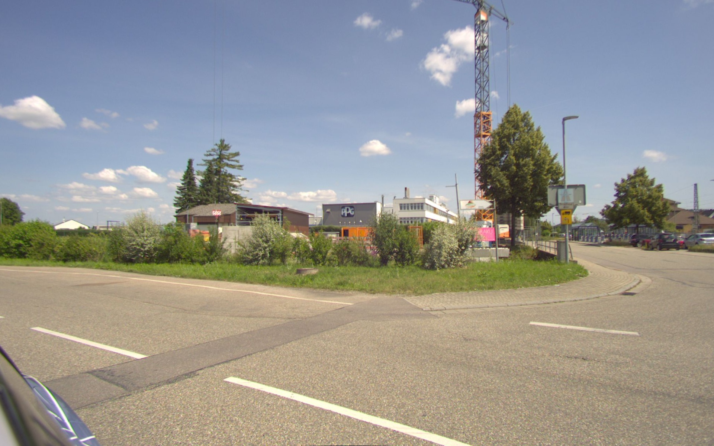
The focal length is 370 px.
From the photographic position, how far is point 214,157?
70751mm

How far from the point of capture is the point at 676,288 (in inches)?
402

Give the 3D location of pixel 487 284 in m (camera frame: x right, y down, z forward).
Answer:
(3.97, 1.79, 10.82)

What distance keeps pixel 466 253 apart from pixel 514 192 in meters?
14.9

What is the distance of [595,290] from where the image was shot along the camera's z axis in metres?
9.92

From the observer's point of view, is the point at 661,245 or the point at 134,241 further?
the point at 661,245

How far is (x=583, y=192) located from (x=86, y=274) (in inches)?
861

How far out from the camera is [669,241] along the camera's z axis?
33.2m

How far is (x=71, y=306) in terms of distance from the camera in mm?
8142

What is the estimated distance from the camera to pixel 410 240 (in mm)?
15950

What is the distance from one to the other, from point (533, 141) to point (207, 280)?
986 inches

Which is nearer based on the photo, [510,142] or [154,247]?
[154,247]

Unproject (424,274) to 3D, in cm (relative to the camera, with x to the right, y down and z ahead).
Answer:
(267, 185, 1349)

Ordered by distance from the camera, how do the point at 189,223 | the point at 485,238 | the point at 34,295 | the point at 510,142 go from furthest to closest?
1. the point at 189,223
2. the point at 510,142
3. the point at 485,238
4. the point at 34,295

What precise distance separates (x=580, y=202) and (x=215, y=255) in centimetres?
1748

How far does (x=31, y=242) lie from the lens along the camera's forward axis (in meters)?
23.9

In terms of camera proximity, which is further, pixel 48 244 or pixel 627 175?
pixel 627 175

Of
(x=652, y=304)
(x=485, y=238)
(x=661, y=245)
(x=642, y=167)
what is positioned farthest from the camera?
(x=642, y=167)

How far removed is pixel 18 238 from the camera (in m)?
24.1

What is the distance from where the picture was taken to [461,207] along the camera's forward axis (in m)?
18.3

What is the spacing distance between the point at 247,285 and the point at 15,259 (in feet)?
72.8

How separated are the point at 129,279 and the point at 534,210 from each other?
26.7 m

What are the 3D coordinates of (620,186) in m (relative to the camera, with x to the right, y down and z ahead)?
(34.53, -4.45, 47.63)
